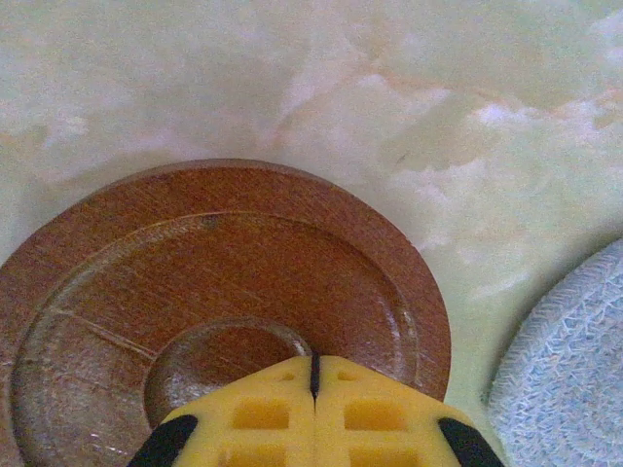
Q: Can you tell how far the point at (33, 207) is from the camera?
1. 0.017 meters
2. 0.076 meters
3. 0.159 meters
4. 0.036 meters
A: 2. 0.076 meters
Q: What's the z-distance of the point at (461, 233) from the camera?
1. 0.014 meters
2. 0.100 meters
3. 0.027 meters
4. 0.052 meters
A: 2. 0.100 meters
Q: The point at (540, 171) and the point at (211, 114): which is further from the camera?
1. the point at (540, 171)
2. the point at (211, 114)
A: 1. the point at (540, 171)
Q: For the log: distance between the point at (461, 233) and the point at (523, 74)?
1. 0.087 meters
2. 0.019 meters
3. 0.187 meters
4. 0.041 meters
A: 4. 0.041 meters
Q: What is the depth value of the point at (221, 139)?
1. 0.080 meters
2. 0.051 meters
A: 1. 0.080 meters
Q: What's the z-distance of the point at (523, 74) from the camera?
1. 0.091 meters
2. 0.045 meters
A: 1. 0.091 meters
Q: How far apart, point to point, are the point at (33, 207) and the point at (211, 114)?
1. 0.063 meters
2. 0.040 meters
A: 2. 0.040 meters
Q: Let me know the depth of the point at (268, 393).
1. 0.047 meters
2. 0.071 meters
A: 2. 0.071 meters
